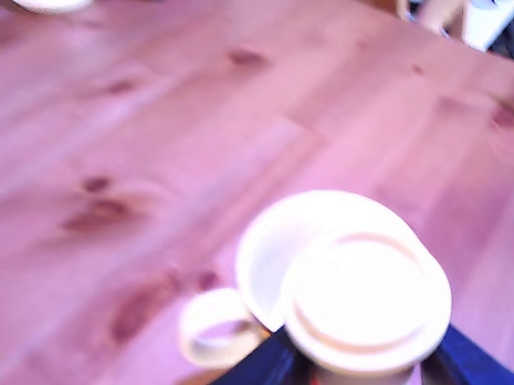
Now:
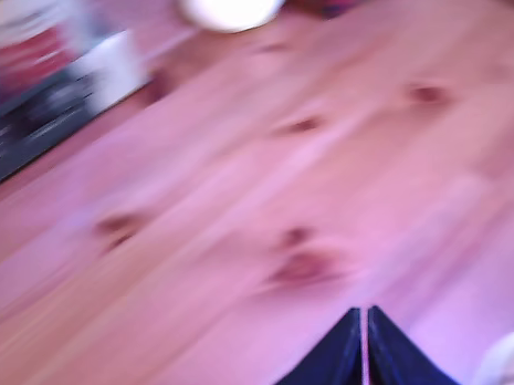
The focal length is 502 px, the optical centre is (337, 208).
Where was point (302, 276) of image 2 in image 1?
[103, 218]
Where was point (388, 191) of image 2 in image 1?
[202, 140]
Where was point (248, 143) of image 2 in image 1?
[54, 105]
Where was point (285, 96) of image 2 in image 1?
[100, 64]
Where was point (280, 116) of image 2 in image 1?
[92, 81]
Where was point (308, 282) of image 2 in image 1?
[110, 223]
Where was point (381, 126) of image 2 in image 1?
[199, 85]
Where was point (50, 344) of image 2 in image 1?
out of view
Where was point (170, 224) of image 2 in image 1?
out of view
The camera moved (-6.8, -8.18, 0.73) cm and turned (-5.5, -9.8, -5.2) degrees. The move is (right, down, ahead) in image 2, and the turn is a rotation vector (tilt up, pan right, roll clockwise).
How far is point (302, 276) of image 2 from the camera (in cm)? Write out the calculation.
In image 1: (103, 218)
Lens distortion: small
With the camera's turn undone = (103, 218) rotated by (5.5, 9.8, 5.2) degrees = (202, 154)
Parallax in y = 154 - 276 = -122 px
Pixels from centre = 154 - 208 = -54 px
Depth = (focal length · move down - pixels from centre · move ahead) / parallax = (502 · (-8.18) - (-54) · 0.73) / (-122) = (-4106.36 - (-39.42)) / (-122) = -4066.94 / (-122) = 33.3 cm
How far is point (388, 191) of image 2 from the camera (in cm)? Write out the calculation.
In image 1: (202, 140)
Lens distortion: small
With the camera's turn undone = (202, 140) rotated by (5.5, 9.8, 5.2) degrees = (298, 85)
Parallax in y = 85 - 191 = -106 px
Pixels from centre = 85 - 208 = -123 px
Depth = (focal length · move down - pixels from centre · move ahead) / parallax = (502 · (-8.18) - (-123) · 0.73) / (-106) = (-4106.36 - (-89.79)) / (-106) = -4016.57 / (-106) = 37.9 cm
